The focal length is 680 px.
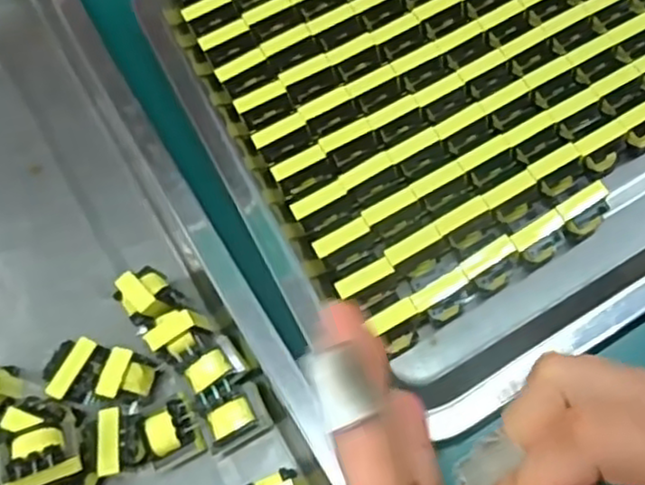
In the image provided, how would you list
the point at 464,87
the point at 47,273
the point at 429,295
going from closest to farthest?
1. the point at 429,295
2. the point at 464,87
3. the point at 47,273

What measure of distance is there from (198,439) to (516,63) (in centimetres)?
21.4

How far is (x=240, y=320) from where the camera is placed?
290 mm

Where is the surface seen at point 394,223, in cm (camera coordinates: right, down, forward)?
(3.2, -0.8, 29.2)

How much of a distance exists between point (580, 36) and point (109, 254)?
246 millimetres

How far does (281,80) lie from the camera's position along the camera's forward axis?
1.068 ft

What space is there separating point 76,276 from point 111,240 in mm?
22

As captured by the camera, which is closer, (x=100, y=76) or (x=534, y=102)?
(x=534, y=102)

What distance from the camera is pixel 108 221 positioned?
1.132 feet

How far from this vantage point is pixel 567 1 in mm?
318

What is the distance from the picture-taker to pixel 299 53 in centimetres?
33.4

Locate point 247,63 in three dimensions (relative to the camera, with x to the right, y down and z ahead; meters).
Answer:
(-0.034, -0.086, 0.334)

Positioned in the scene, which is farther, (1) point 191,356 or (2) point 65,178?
(2) point 65,178

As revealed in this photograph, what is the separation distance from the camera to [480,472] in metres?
0.193

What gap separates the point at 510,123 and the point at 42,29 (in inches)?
9.73

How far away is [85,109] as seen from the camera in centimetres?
36.1

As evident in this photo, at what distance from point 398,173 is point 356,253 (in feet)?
0.134

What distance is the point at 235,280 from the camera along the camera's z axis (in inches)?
11.77

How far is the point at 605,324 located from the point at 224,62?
21.3cm

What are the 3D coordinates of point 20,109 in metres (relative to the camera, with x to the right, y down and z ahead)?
(-0.146, -0.067, 0.370)

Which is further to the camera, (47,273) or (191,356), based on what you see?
(47,273)

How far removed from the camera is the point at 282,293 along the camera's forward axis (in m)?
0.296

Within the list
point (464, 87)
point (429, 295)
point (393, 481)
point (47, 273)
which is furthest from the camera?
point (47, 273)
